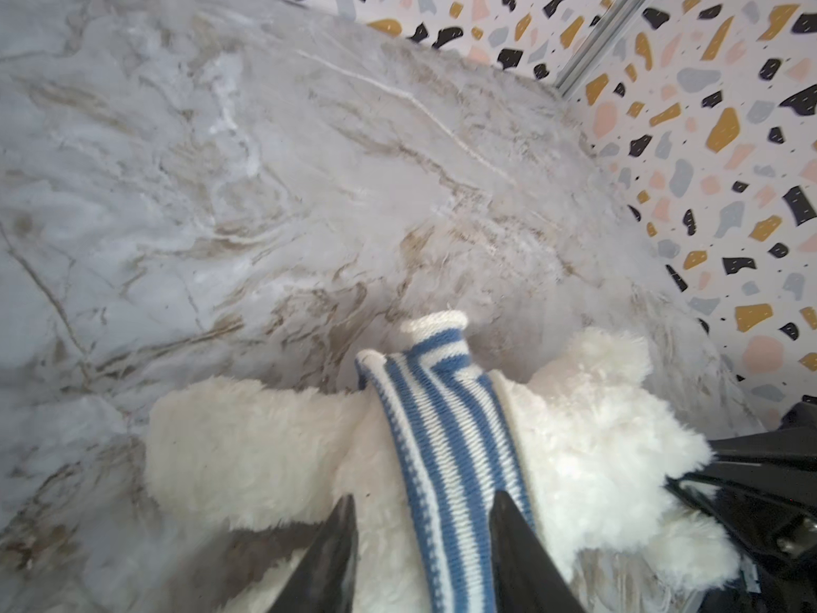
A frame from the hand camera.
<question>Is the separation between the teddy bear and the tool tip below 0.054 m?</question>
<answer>No</answer>
